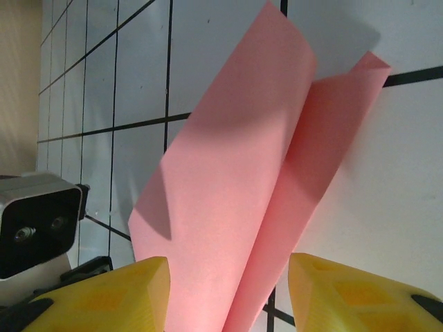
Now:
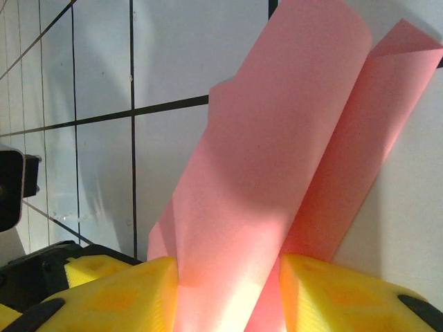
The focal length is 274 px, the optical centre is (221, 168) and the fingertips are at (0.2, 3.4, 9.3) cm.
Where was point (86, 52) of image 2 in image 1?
[126, 70]
